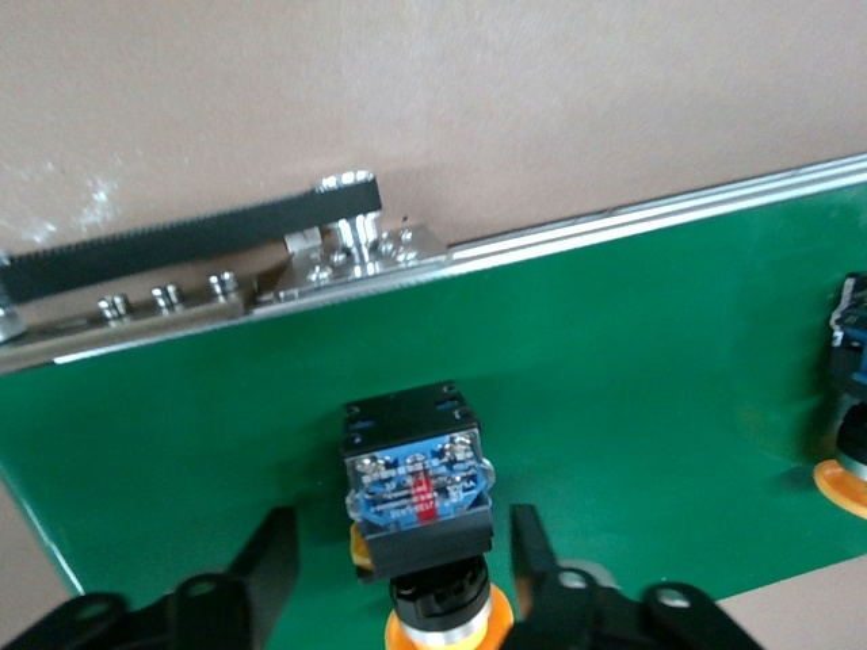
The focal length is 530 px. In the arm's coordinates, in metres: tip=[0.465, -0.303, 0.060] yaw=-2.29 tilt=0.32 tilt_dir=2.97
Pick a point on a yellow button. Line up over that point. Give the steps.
Yellow button: at (415, 474)
Where the gripper would land: (404, 529)
Gap right in the image ≈ 0.002 m
Gap up in the image ≈ 0.036 m
Image right, in the arm's axes = (cos(yaw), sin(yaw)) = (cos(-2.29), sin(-2.29)) = (-0.659, -0.752)
Image up, in the arm's axes = (-sin(yaw), cos(yaw)) = (0.752, -0.659)
Move = gap right · image right + gap up · image up = 0.002 · (-0.659, -0.752) + 0.036 · (0.752, -0.659) = (0.026, -0.025) m
New position = tip + move = (0.465, -0.303) + (0.026, -0.025) = (0.491, -0.328) m
Distance to move = √(0.026² + (-0.025)²) = 0.036 m
Lined up before moving (within 0.02 m)? 0.036 ≥ 0.02, so no
